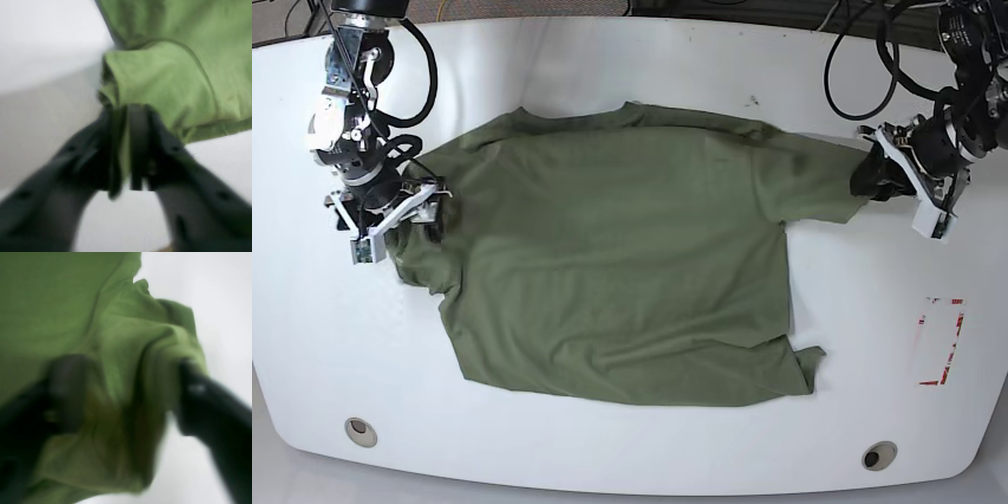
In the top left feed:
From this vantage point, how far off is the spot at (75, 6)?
9.5 inches
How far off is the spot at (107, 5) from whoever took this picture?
9.3 inches
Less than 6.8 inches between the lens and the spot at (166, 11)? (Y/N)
N
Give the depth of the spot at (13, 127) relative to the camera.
8.7 inches
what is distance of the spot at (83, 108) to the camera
9.4 inches
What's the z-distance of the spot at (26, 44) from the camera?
9.0 inches
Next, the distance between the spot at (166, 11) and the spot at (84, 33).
3.9 inches
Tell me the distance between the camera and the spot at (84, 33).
9.5 inches
